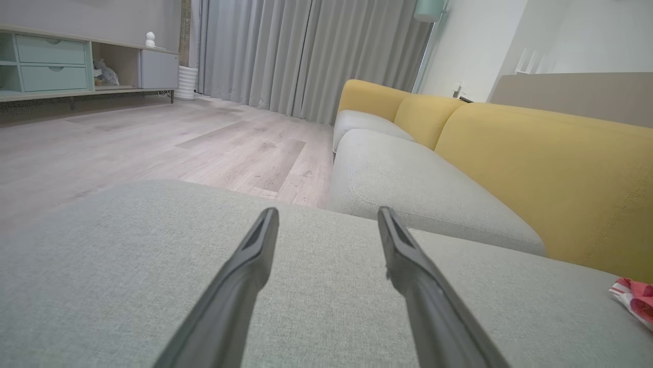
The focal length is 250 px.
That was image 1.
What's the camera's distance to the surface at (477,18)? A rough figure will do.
2.0m

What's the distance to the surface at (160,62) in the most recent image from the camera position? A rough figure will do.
2.2m

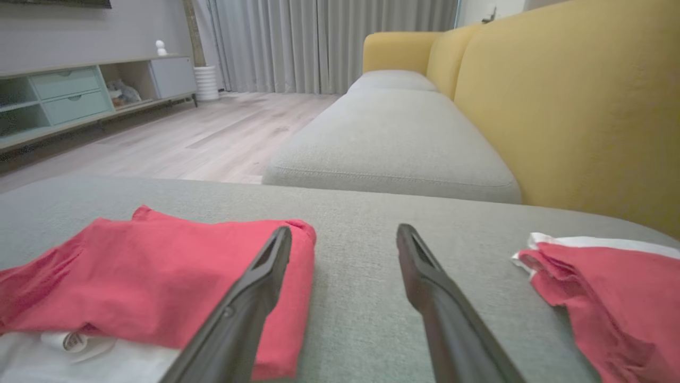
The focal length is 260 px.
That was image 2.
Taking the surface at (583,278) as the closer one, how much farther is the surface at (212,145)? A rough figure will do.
1.5m

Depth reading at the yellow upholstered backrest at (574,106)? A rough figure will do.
0.4m

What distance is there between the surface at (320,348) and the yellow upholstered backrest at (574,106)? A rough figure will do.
0.6m

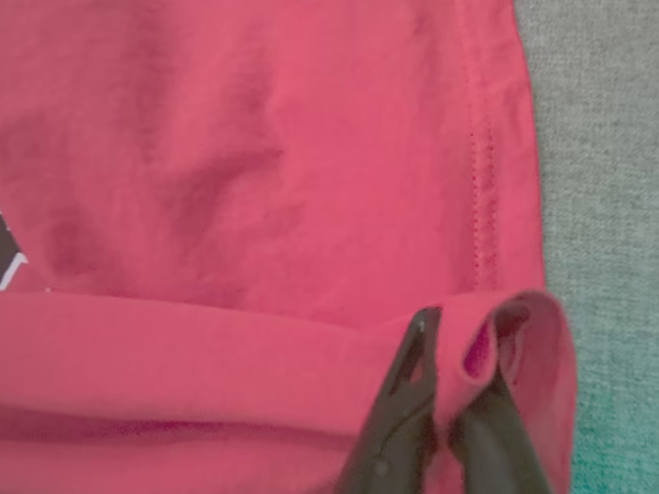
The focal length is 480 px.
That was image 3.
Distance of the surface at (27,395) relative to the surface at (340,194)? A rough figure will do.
0.1m

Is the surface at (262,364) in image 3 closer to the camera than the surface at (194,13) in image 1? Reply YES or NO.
YES

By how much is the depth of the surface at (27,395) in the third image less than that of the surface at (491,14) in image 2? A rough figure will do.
1.6m

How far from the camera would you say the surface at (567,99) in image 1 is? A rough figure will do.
1.1m

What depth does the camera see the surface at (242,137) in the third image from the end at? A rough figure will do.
2.0m

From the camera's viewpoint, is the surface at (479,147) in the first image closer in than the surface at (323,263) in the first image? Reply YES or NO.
NO

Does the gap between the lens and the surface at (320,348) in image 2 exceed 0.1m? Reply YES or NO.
YES

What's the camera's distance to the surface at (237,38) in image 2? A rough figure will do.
3.3m

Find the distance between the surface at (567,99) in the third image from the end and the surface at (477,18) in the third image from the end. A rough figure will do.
1.4m

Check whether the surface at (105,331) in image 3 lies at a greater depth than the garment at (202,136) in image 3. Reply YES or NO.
NO

